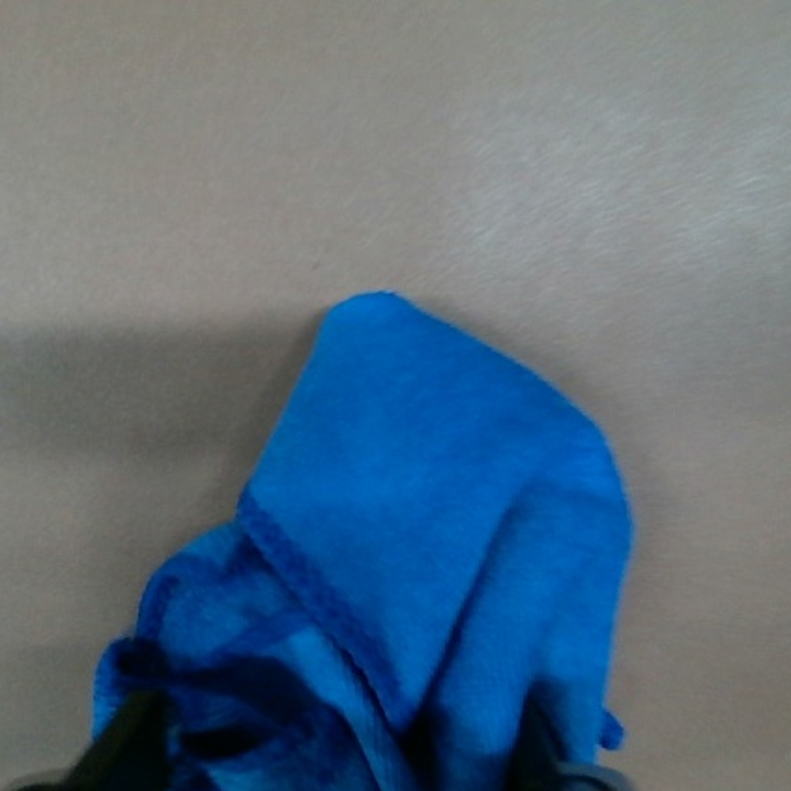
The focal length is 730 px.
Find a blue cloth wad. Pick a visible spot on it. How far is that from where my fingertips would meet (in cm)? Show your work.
Where the fingertips would meet: at (327, 715), depth ≈ 16.4 cm
Blue cloth wad: at (414, 571), depth ≈ 12.3 cm
Forward = object depth − fingertip depth = 12.3 − 16.4 = -4.1 cm
Right of the fingertips ≈ 1.7 cm
Down from the fingertips ≈ -4.0 cm
Straight-line distance = √(forward² + right² + down²) = √((-4.1)² + 1.7² + (-4.0)²) = 6.0 cm
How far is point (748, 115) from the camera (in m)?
0.140
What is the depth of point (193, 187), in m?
0.147
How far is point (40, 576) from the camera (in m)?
0.166
